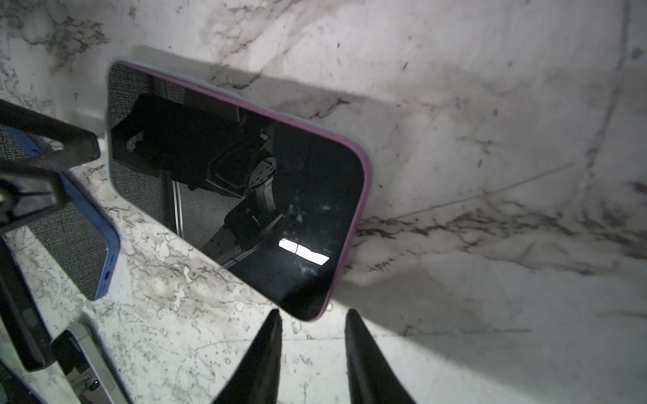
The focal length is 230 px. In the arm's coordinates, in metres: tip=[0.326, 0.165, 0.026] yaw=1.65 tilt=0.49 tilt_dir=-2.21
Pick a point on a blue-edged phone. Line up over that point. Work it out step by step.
Blue-edged phone: pixel (79, 237)
Where the gripper would land: (314, 320)
Gap right in the picture: about -0.189 m
Gap up in the picture: about 0.009 m
Picture right, in the arm's axes = (cos(yaw), sin(yaw)) = (cos(1.65), sin(1.65)) = (-0.079, 0.997)
Picture up, in the arm's axes = (-sin(yaw), cos(yaw)) = (-0.997, -0.079)
Move = gap right * picture right + gap up * picture up = -0.189 * (-0.079, 0.997) + 0.009 * (-0.997, -0.079) = (0.006, -0.189) m
Goal = tip + move = (0.326, 0.165) + (0.006, -0.189) = (0.332, -0.024) m
Length of the move = sqrt(0.006^2 + (-0.189)^2) = 0.189 m
Lined up before the move (within 0.02 m)? 0.189 >= 0.02, so no
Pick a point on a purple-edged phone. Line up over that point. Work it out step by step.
Purple-edged phone: pixel (257, 184)
Where the gripper would land: (314, 320)
Gap right in the picture: about -0.024 m
Gap up in the picture: about 0.054 m
Picture right, in the arm's axes = (cos(yaw), sin(yaw)) = (cos(1.65), sin(1.65)) = (-0.079, 0.997)
Picture up, in the arm's axes = (-sin(yaw), cos(yaw)) = (-0.997, -0.079)
Move = gap right * picture right + gap up * picture up = -0.024 * (-0.079, 0.997) + 0.054 * (-0.997, -0.079) = (-0.052, -0.028) m
Goal = tip + move = (0.326, 0.165) + (-0.052, -0.028) = (0.274, 0.137) m
Length of the move = sqrt((-0.052)^2 + (-0.028)^2) = 0.059 m
Lined up before the move (within 0.02 m)? 0.059 >= 0.02, so no
